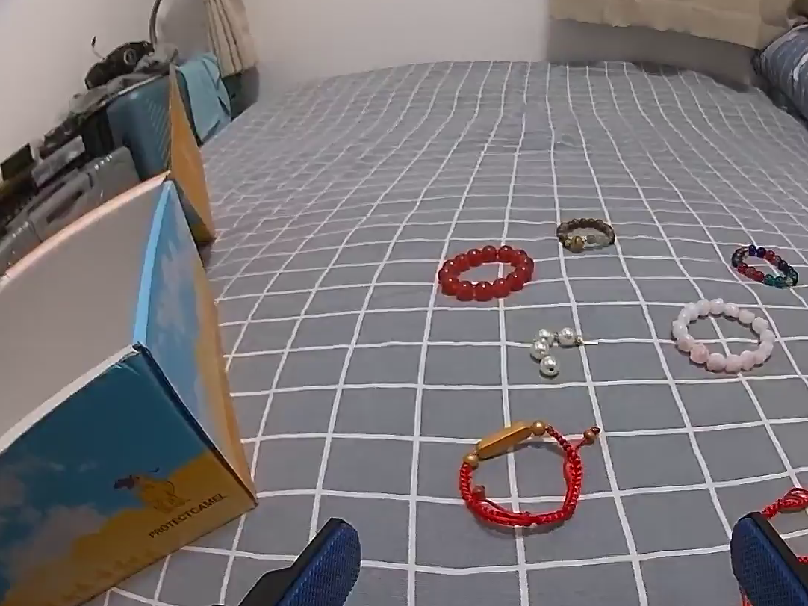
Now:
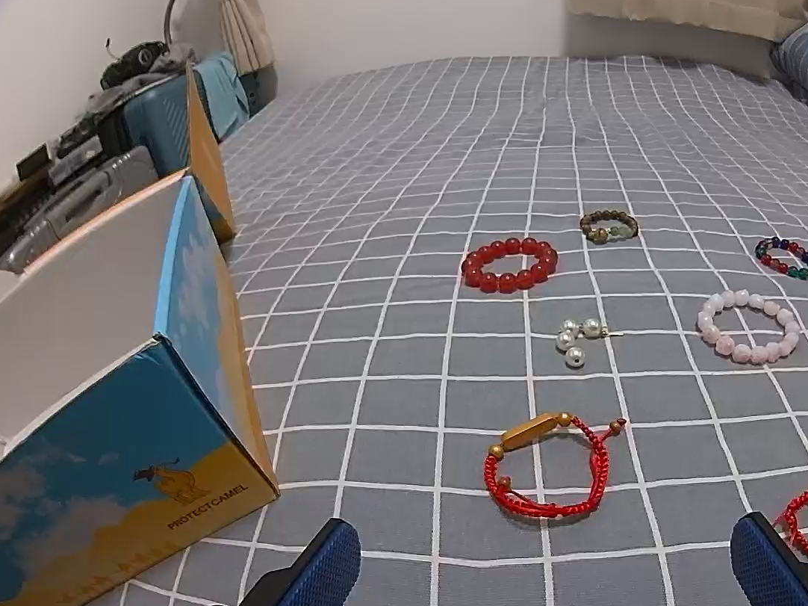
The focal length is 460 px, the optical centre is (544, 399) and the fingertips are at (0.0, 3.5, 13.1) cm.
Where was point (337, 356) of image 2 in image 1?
[314, 364]
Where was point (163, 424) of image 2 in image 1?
[142, 432]
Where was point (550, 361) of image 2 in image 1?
[525, 369]
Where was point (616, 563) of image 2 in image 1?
[590, 571]
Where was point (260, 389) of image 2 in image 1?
[238, 397]
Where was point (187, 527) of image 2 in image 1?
[167, 535]
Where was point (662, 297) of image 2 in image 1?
[637, 306]
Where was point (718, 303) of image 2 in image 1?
[693, 311]
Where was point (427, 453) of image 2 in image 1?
[403, 462]
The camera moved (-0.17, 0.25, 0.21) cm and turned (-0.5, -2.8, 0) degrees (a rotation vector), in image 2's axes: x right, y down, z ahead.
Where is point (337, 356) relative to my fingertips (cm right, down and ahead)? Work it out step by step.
Match in image 1: (314, 364)
Lens distortion: too large to triangulate
Estimated depth ≈ 27.2 cm
Right of the camera ≈ -13.3 cm
Down from the camera ≈ -2.8 cm
From the fingertips = (right, down, depth) - fingertips = (-13.3, -2.8, 27.2) - (0.0, 3.5, 13.1) = (-13.3, -6.3, 14.1) cm
Would the fingertips close on that exact spot? no
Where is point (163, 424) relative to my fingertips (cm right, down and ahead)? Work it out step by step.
Match in image 1: (142, 432)
Lens distortion: too large to triangulate
Estimated depth ≈ 13.9 cm
Right of the camera ≈ -15.5 cm
Down from the camera ≈ 1.0 cm
From the fingertips = (right, down, depth) - fingertips = (-15.5, 1.0, 13.9) - (0.0, 3.5, 13.1) = (-15.5, -2.5, 0.8) cm
Would the fingertips close on that exact spot? no
